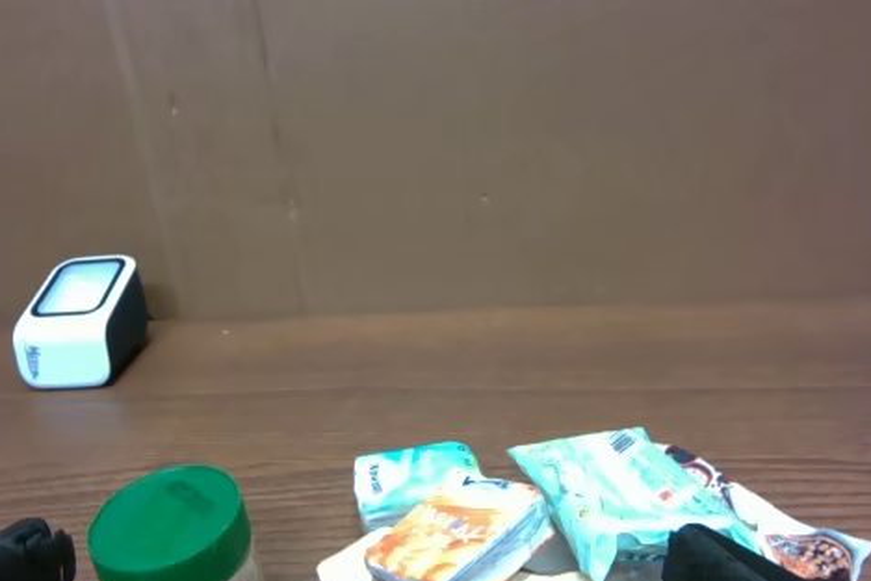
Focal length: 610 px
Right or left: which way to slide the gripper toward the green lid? left
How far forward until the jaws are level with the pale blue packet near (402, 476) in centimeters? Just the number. 21.5
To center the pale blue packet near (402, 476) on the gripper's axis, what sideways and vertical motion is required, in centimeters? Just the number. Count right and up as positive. (1.3, -15.3)
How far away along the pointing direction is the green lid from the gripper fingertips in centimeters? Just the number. 12.1
